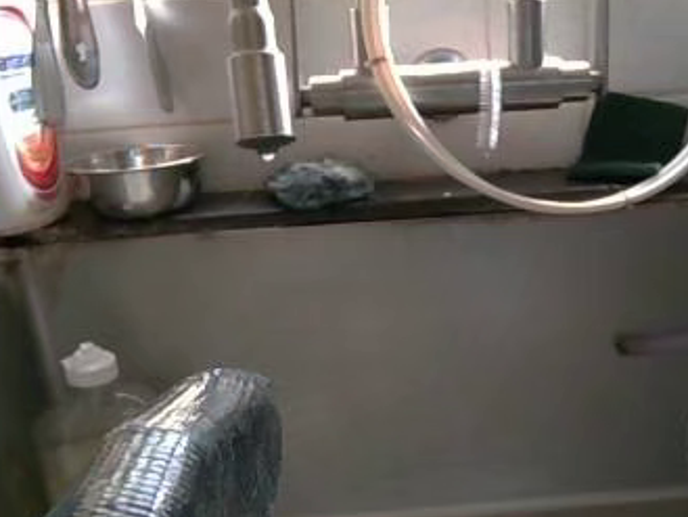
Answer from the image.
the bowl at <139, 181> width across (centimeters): 7
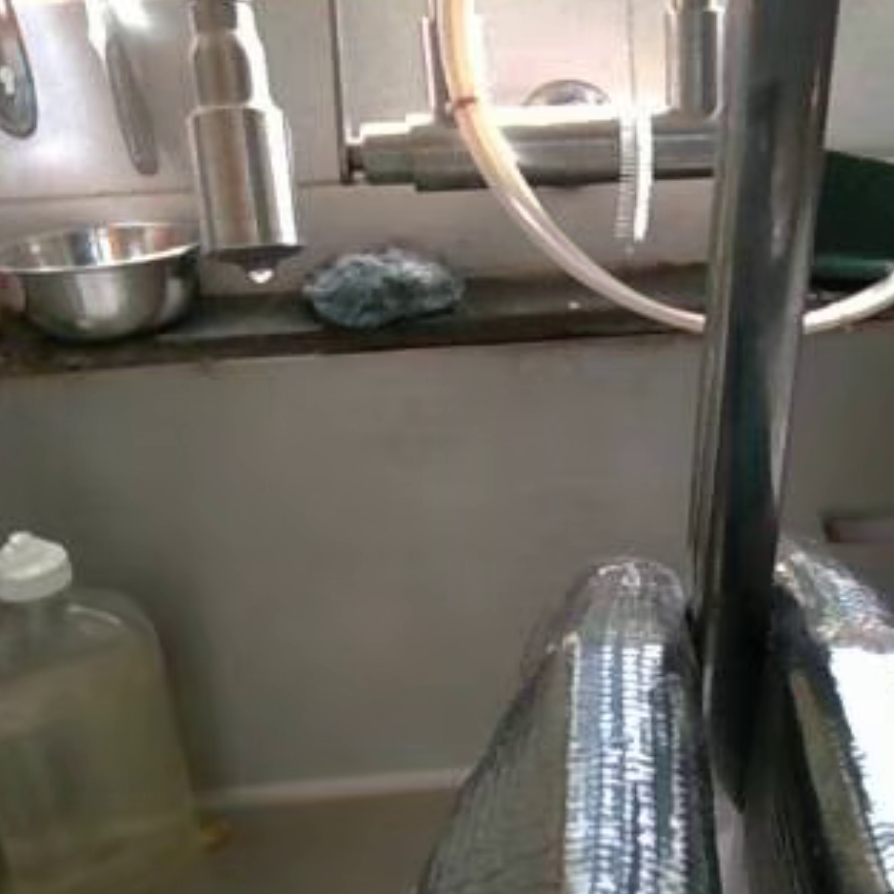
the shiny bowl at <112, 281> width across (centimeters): 7
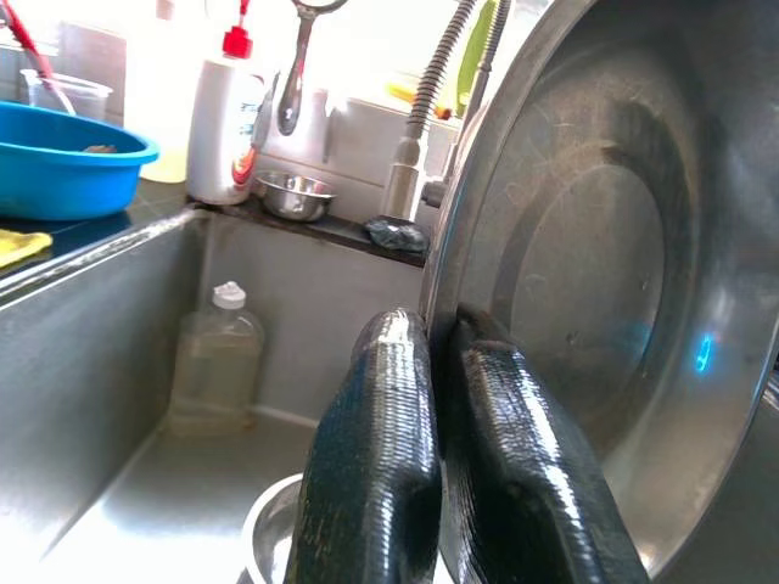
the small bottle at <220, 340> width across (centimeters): 8
